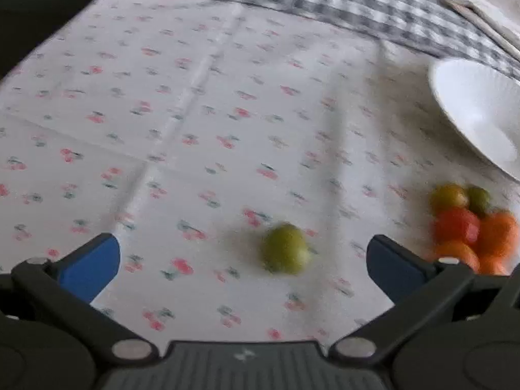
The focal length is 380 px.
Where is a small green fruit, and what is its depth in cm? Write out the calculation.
Position in the image: (286, 252)
Opposite edges: (262, 258), (306, 243)
Size in pixels = √((306 - 262)² + (258 - 243)²) = 46 px
Actual size ≈ 3.0 cm
Distance = focal length × actual size / size in pixels = 380 × 3.0 / 46 = 24.8 cm
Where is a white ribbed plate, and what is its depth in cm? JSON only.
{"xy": [502, 121], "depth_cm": 39.1}
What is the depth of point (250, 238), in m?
0.256
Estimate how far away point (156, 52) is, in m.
0.388
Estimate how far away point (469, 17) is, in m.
0.481
